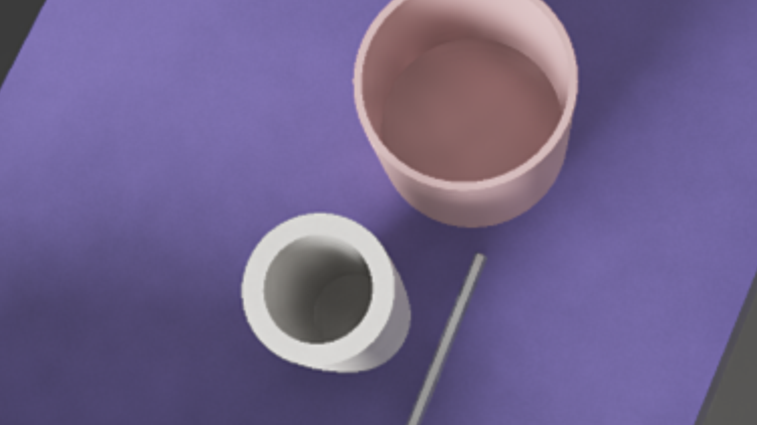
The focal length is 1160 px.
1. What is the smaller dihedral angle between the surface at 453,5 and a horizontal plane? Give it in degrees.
90
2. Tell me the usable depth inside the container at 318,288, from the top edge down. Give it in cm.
5.0
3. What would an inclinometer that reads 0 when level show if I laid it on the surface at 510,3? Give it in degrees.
90
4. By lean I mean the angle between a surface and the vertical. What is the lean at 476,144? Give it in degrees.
90
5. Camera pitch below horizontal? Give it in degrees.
77
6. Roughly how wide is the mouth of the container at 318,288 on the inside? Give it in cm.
2.2
